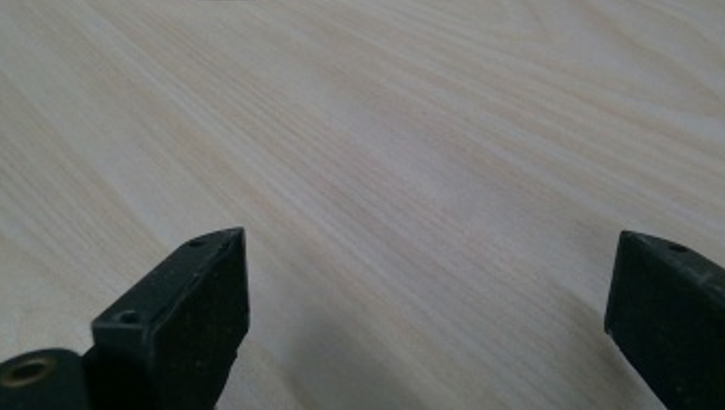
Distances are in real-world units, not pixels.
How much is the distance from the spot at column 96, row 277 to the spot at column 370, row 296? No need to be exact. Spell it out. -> three inches
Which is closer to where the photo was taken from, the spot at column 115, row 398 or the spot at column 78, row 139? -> the spot at column 115, row 398
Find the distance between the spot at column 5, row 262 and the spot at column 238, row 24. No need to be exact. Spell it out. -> four inches
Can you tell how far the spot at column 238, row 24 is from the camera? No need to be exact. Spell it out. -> seven inches
